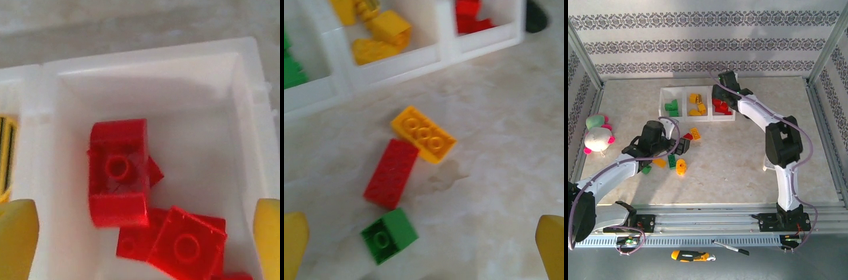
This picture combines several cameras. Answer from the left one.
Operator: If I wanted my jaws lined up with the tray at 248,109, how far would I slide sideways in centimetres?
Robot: That's 5.2 cm right.
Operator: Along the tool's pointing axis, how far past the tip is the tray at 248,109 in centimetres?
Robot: It's 7.2 cm.
